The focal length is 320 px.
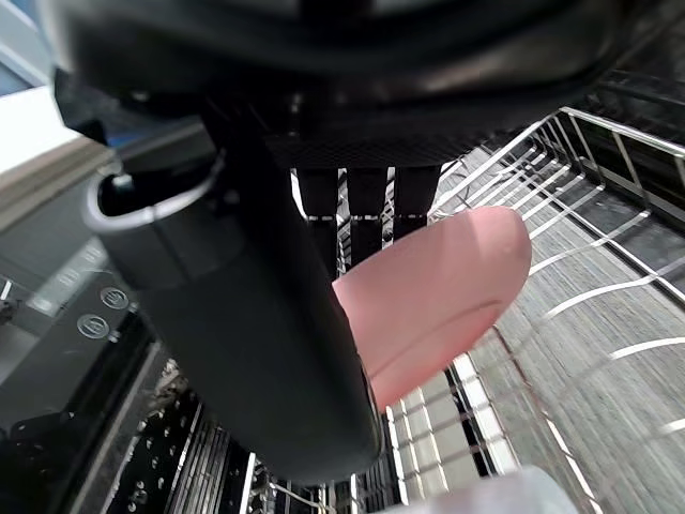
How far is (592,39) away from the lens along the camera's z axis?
0.141 ft

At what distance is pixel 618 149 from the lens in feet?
0.777

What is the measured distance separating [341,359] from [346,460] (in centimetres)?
2.7

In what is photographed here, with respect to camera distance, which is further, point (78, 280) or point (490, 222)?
point (78, 280)

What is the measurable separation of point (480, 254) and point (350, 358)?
2.56 inches

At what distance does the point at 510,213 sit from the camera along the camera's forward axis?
0.116m

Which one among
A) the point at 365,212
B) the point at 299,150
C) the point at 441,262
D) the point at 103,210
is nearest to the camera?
the point at 103,210

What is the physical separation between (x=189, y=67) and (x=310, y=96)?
0.016 m

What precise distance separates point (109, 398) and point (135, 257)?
0.188 meters

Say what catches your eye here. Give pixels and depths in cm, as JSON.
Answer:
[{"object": "cup", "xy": [442, 288], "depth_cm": 10.4}]

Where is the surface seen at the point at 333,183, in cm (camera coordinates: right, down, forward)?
(-0.5, -2.7, 11.1)

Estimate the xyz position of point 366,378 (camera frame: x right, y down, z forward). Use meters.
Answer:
(0.005, 0.028, 0.079)

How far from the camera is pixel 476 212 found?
108 millimetres

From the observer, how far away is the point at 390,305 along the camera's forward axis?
9.9cm

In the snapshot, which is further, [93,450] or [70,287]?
[70,287]

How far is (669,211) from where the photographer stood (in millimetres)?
229

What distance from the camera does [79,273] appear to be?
20.0cm

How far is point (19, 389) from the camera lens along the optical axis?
14.7cm
